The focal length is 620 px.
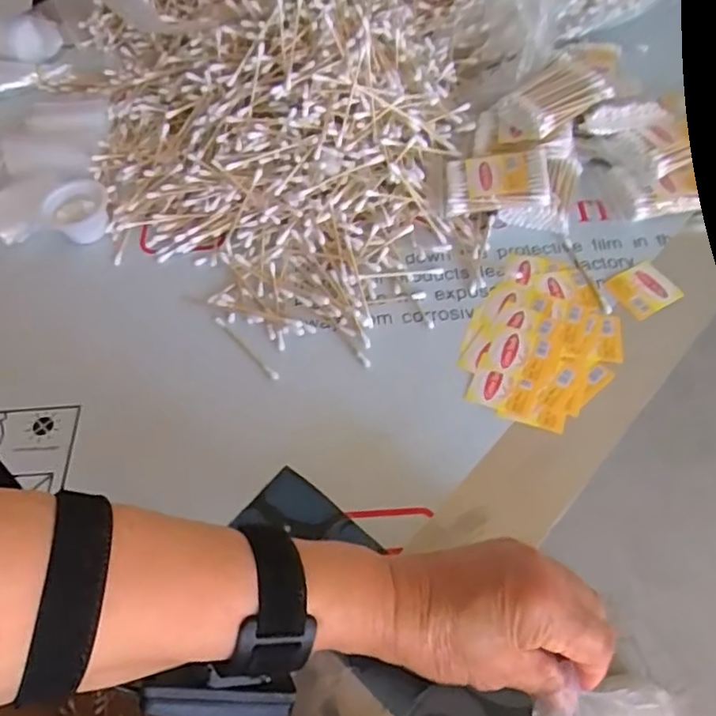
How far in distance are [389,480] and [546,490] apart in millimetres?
96

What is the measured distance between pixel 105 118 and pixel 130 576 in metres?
0.48

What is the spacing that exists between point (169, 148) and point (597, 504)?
665mm

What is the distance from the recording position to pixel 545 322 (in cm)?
43.6

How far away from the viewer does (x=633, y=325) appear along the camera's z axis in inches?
17.29

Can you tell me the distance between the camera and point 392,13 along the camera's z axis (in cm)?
49.4

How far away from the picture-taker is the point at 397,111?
0.48 meters

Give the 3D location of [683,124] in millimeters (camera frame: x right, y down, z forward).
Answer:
(250, -179, 480)

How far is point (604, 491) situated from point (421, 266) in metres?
0.51

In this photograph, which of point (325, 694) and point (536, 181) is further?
point (536, 181)

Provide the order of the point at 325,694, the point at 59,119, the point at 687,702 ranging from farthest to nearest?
the point at 687,702 → the point at 59,119 → the point at 325,694

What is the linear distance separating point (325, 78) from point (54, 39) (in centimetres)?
35.8

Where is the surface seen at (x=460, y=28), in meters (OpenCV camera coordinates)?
(0.093, -0.299, 0.567)

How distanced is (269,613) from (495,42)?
0.53m

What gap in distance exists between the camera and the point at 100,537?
9.16 inches

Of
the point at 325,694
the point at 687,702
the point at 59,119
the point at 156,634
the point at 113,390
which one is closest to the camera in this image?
the point at 156,634

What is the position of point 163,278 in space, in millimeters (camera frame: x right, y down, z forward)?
(-153, -62, 491)

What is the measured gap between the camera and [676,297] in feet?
1.47

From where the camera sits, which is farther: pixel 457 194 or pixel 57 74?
pixel 57 74

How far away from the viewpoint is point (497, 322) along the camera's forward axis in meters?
0.44

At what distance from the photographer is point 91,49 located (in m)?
0.63

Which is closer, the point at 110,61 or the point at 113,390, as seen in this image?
the point at 113,390

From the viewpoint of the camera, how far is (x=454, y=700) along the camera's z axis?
32.4cm
